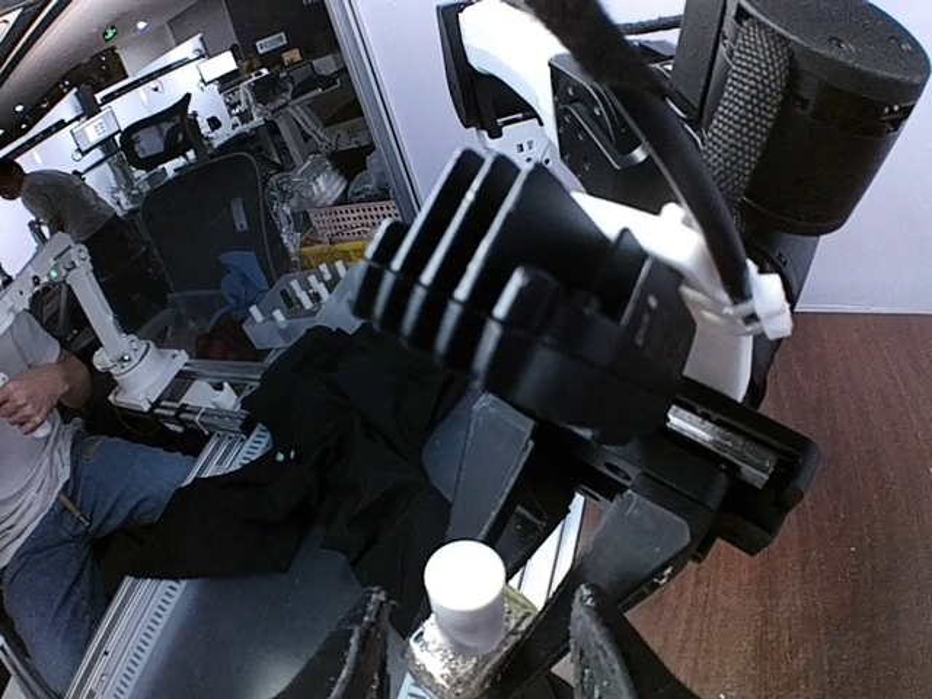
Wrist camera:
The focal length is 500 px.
Question: in the cam frame, jaws up or down toward the white cap located at x=463, y=575
Answer: up

Question: What's the sideways correction so the jaws line up with the white cap located at x=463, y=575?
Answer: left: 0.3 cm

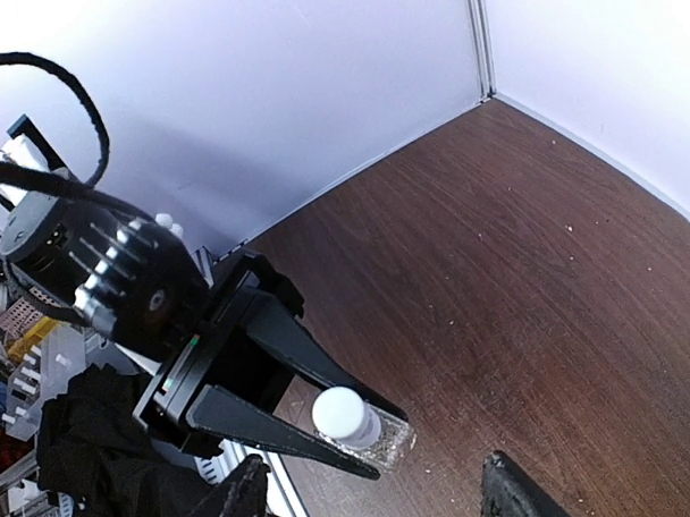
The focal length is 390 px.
Question: What's the sideways correction so the jaws line up with the white round cap located at x=338, y=407?
Answer: left: 1.2 cm

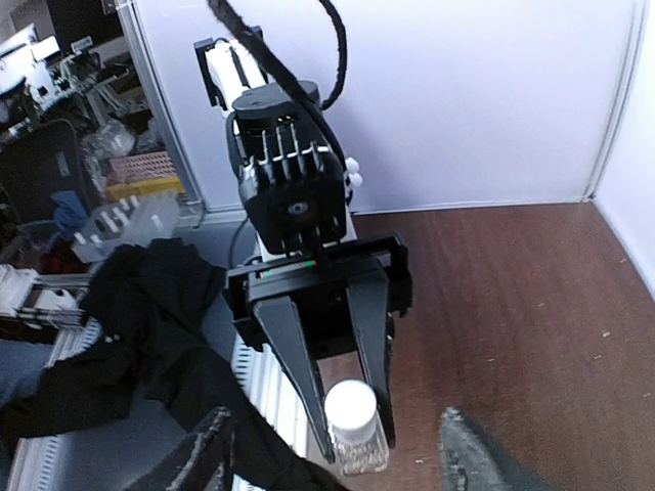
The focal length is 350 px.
Question: What's the sideways correction so the jaws line up with the white cap located at x=351, y=403?
Answer: right: 0.4 cm

